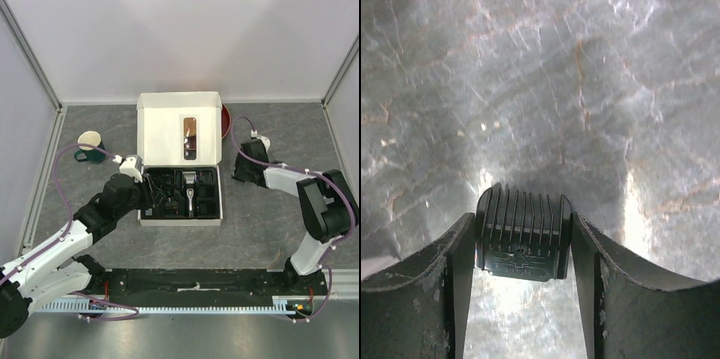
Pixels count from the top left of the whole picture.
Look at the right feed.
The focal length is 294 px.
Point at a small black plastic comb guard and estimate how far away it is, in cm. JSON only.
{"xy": [524, 235], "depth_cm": 14.0}
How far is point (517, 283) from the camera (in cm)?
16.4
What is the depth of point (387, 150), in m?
0.166
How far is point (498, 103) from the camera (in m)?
0.150
